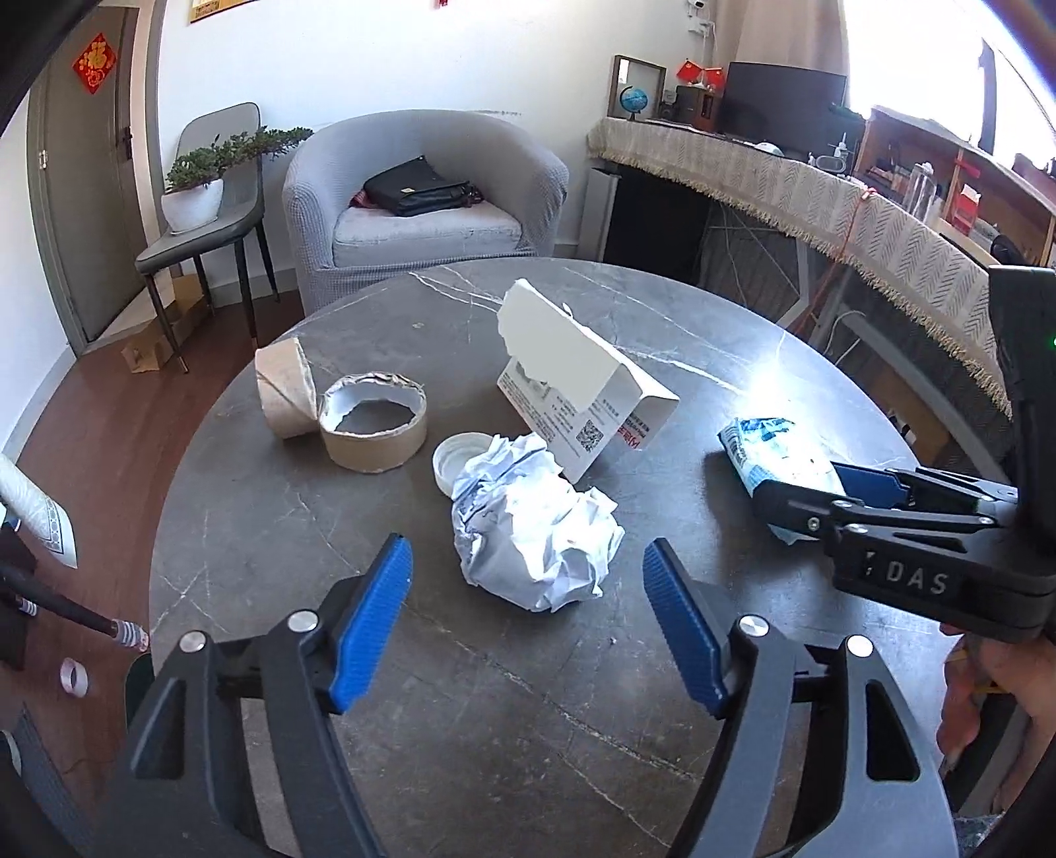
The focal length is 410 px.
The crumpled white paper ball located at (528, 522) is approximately 5.2 centimetres in width.
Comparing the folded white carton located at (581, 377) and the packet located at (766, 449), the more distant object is the packet.
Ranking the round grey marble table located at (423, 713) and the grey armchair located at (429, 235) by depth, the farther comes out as the grey armchair.
